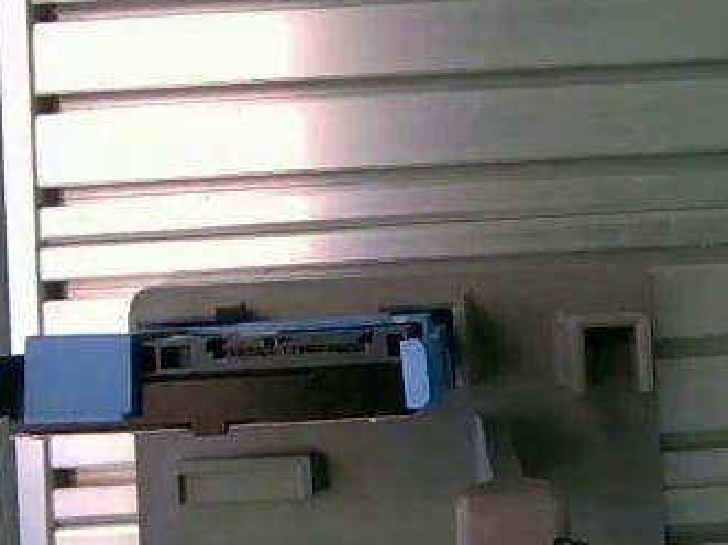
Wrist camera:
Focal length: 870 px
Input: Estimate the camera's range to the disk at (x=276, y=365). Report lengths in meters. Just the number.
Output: 0.220
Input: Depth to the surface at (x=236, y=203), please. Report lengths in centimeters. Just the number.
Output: 38.1
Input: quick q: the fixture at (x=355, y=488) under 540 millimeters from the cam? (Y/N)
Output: Y.
